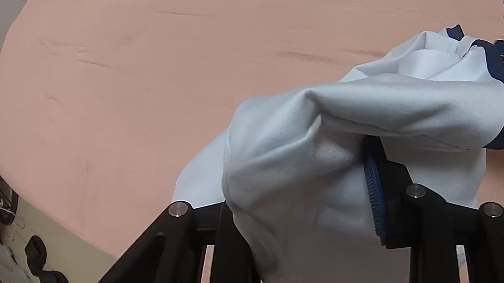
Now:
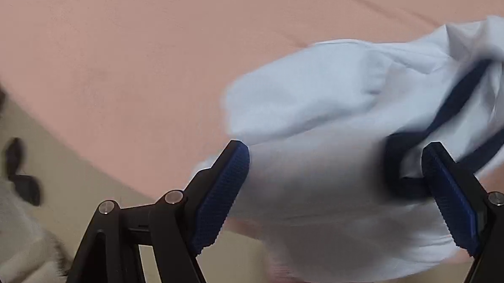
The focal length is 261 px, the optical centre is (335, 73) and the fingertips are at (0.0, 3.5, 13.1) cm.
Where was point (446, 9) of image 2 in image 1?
[394, 34]
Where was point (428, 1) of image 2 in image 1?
[373, 32]
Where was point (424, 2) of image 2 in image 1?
[369, 35]
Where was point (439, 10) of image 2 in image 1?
[386, 38]
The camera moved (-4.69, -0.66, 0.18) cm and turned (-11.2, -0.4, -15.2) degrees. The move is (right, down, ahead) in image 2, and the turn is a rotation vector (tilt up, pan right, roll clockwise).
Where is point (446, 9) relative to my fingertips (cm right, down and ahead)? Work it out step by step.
In image 1: (394, 34)
Lens distortion: too large to triangulate
Depth by eye ≈ 31.3 cm
Right of the camera ≈ 14.6 cm
Down from the camera ≈ -8.4 cm
From the fingertips = (right, down, depth) - fingertips = (14.6, -8.4, 31.3) - (0.0, 3.5, 13.1) = (14.6, -11.9, 18.2) cm
Is that point where the fingertips would close? no
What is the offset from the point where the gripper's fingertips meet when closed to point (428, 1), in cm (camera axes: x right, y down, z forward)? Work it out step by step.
In image 1: (373, 32)
Lens distortion: too large to triangulate
Depth by eye ≈ 31.0 cm
Right of the camera ≈ 12.0 cm
Down from the camera ≈ -9.3 cm
From the fingertips = (right, down, depth) - fingertips = (12.0, -9.3, 31.0) - (0.0, 3.5, 13.1) = (12.0, -12.8, 17.9) cm
Is that point where the fingertips would close? no
